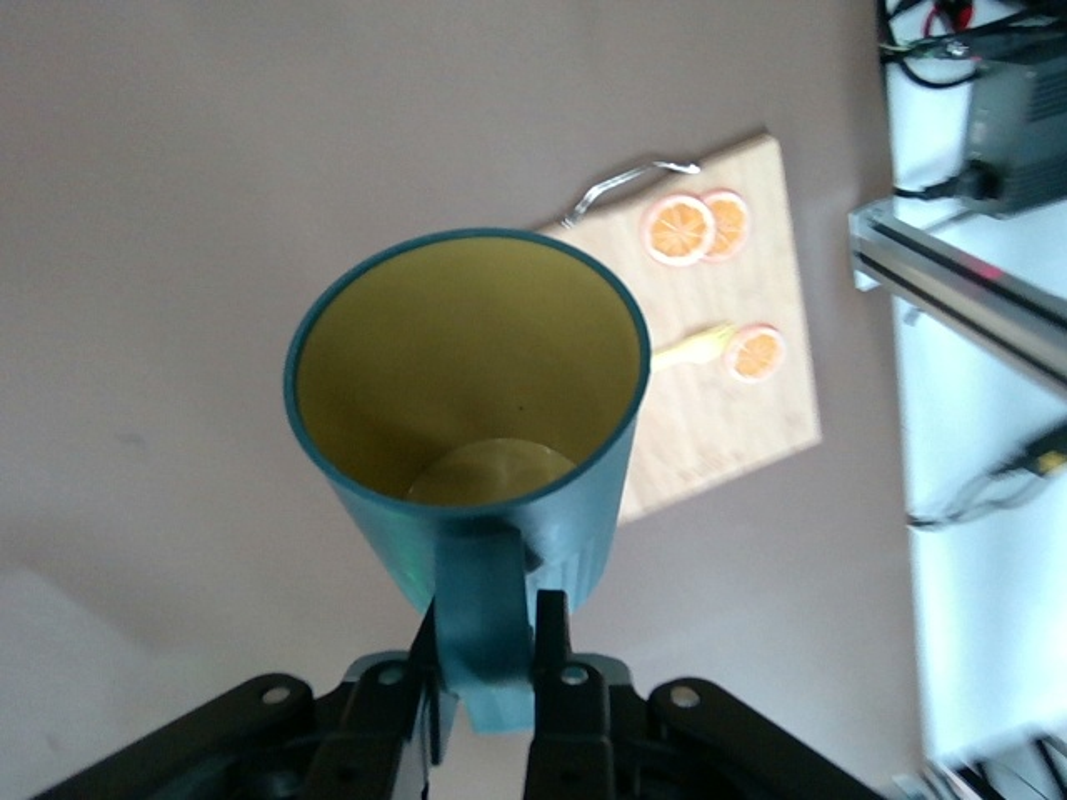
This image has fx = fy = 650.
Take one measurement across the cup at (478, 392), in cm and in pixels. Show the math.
True span ≈ 10.5 cm
Edge pixels: (391, 247), (594, 584)
Span in pixels = √((594 - 391)² + (584 - 247)²) = 393 px
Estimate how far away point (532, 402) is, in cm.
21.0
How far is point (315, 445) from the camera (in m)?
0.14
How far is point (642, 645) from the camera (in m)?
0.86
